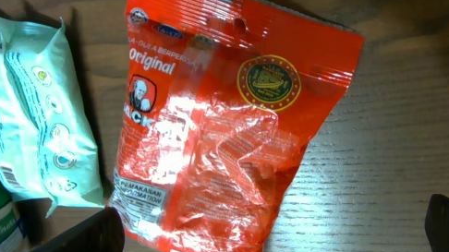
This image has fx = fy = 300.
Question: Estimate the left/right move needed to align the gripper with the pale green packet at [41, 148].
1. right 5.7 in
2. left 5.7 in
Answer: 2. left 5.7 in

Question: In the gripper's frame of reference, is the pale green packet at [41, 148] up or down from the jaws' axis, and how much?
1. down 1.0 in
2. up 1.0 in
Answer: 1. down 1.0 in

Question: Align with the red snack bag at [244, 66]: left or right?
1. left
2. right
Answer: 1. left

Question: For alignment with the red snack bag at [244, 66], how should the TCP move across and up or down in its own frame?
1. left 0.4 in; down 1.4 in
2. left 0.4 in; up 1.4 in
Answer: 2. left 0.4 in; up 1.4 in

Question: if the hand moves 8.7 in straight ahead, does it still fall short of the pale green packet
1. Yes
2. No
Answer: 2. No

